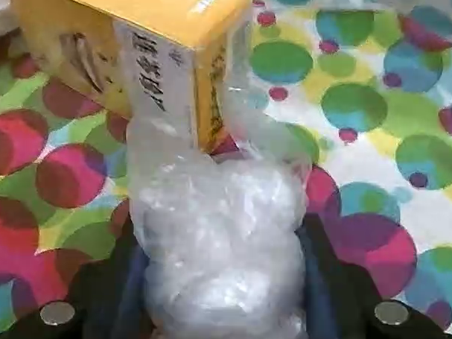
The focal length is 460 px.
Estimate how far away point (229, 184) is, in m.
0.103
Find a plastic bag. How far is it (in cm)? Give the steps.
Position in the image: (216, 227)
Opposite edges: (146, 250), (299, 245)
Span in pixels = sqrt((299 - 146)^2 + (250 - 245)^2) = 153 px
Real span: about 3.4 cm
Distance from the camera = focal length * real span / span in pixels = 460 * 3.4 / 153 = 10.2 cm
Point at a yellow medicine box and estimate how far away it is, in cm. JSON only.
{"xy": [141, 32], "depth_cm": 11.7}
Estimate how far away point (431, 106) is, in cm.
16.1
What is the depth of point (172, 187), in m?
0.103
